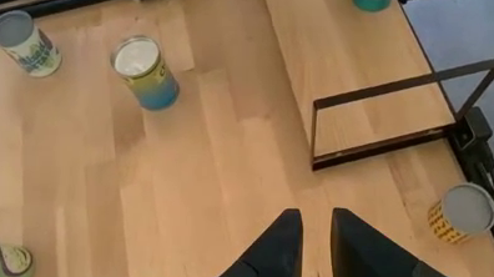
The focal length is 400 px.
The TCP must translate sideways to align with the yellow can seen at [462, 217], by 212 mm to the right.
Only counting the approach direction, the yellow can seen at [462, 217] is forward of the fingertip plane by 330 mm.
